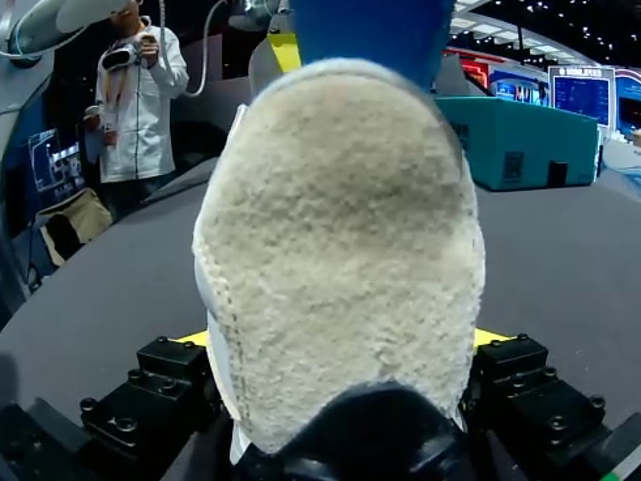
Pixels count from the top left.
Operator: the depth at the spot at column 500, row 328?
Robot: The camera is 0.134 m from the spot at column 500, row 328.
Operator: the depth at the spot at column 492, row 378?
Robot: The camera is 0.061 m from the spot at column 492, row 378.
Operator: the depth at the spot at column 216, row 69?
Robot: The camera is 2.169 m from the spot at column 216, row 69.
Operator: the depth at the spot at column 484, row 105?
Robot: The camera is 0.322 m from the spot at column 484, row 105.
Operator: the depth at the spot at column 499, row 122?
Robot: The camera is 0.303 m from the spot at column 499, row 122.
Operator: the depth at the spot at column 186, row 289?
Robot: The camera is 0.205 m from the spot at column 186, row 289.
